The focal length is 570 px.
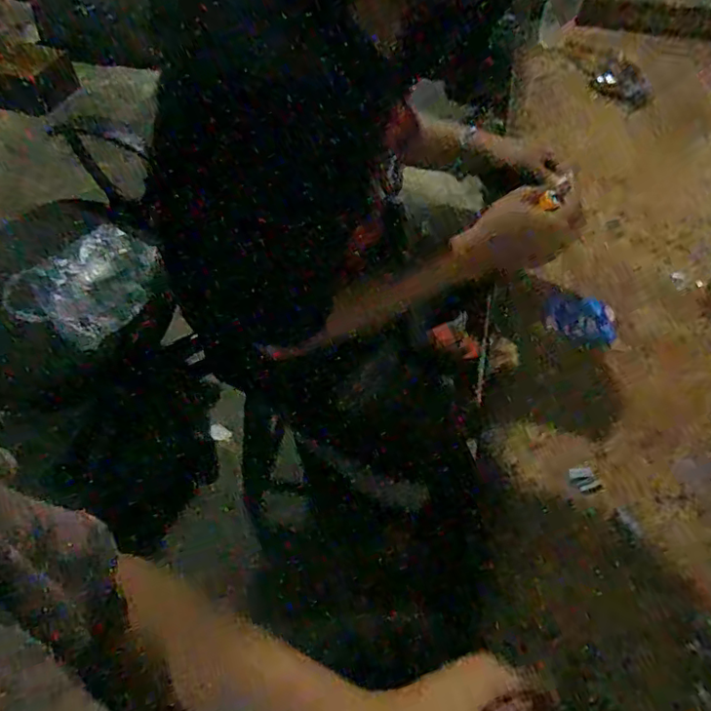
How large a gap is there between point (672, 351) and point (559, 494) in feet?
0.78

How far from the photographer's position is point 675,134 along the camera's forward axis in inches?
36.43

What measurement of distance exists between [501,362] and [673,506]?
0.22 metres

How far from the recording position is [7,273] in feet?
1.14

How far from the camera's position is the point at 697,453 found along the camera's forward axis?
0.61m

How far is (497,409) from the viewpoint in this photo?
0.61 m

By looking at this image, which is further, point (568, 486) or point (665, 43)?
point (665, 43)

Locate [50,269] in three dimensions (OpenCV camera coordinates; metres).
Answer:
(-0.199, -0.056, 0.363)

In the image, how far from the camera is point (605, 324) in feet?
2.25

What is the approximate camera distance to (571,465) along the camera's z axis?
604mm

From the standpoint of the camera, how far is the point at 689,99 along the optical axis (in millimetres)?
946

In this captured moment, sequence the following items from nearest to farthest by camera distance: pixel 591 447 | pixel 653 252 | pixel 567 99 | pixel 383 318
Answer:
pixel 383 318 → pixel 591 447 → pixel 653 252 → pixel 567 99

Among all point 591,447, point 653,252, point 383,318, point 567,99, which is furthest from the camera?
point 567,99

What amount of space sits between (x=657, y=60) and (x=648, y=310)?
0.53 m

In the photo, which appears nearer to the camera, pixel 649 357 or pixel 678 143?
pixel 649 357

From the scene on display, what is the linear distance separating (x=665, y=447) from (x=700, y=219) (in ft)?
1.27

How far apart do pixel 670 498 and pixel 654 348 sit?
18.2 cm

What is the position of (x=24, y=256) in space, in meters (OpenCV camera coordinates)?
(-0.207, -0.062, 0.348)

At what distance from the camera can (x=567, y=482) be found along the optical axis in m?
0.59

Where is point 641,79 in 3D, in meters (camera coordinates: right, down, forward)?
(0.476, -0.461, 0.963)

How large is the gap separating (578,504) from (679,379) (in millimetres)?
201

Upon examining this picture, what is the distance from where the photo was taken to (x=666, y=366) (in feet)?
2.19

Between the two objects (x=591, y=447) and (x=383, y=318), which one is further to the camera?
(x=591, y=447)
